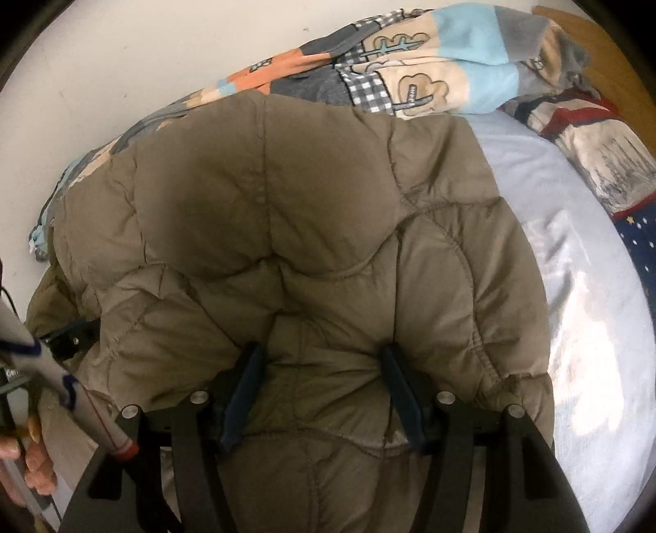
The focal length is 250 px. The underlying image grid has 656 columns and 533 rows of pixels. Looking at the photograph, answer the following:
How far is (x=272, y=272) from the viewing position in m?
0.12

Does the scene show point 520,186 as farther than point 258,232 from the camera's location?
Yes

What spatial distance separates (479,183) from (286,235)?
0.327 feet

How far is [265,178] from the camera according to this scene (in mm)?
109

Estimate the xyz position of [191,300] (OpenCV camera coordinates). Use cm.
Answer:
(-7.0, 0.9, 12.0)

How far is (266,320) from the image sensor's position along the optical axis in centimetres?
11.9

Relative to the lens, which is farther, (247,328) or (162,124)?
(162,124)

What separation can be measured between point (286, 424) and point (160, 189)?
0.438ft

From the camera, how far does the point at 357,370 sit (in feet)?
0.35

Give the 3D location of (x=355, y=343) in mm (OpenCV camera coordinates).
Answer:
(14, 27, 109)

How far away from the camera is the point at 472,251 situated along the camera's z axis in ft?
0.32

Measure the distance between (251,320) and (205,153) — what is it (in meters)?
0.09

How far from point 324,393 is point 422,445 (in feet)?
0.17

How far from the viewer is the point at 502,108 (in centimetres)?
33.2

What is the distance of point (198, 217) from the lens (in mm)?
112

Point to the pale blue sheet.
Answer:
[574,262]

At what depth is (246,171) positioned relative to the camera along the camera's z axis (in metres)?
0.11

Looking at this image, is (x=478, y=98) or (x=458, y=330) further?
(x=478, y=98)
